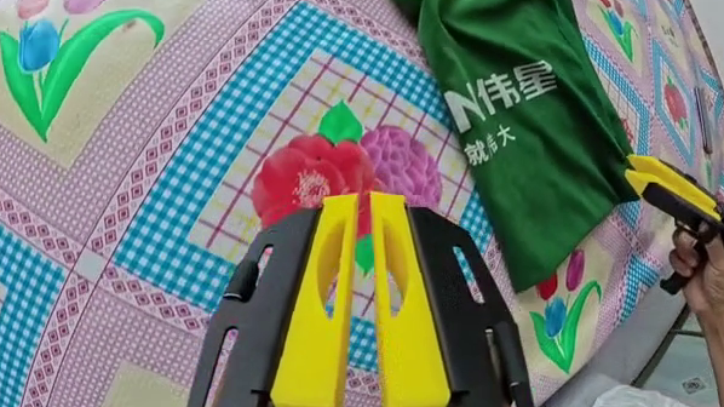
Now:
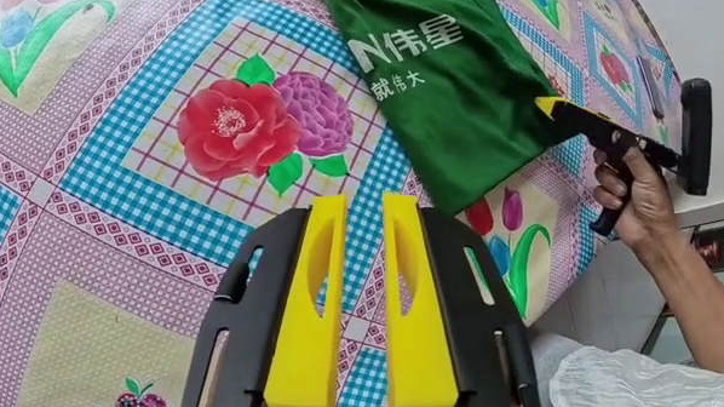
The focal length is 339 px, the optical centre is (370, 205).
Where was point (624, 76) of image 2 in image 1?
[682, 111]
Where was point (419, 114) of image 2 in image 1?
[508, 179]
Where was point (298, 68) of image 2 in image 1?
[387, 120]
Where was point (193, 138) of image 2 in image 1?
[271, 210]
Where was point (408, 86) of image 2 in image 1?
[499, 145]
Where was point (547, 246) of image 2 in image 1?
[598, 301]
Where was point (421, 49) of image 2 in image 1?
[515, 99]
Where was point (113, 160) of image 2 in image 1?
[176, 233]
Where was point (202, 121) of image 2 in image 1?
[281, 189]
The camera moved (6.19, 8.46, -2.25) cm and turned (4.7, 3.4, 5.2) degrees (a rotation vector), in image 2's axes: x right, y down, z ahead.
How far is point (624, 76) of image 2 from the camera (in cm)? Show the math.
Match in image 1: (682, 111)
Lens distortion: too large to triangulate
Depth ≈ 70.2 cm
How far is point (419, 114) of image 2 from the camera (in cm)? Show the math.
Match in image 1: (508, 179)
Lens distortion: too large to triangulate
Depth ≈ 34.8 cm
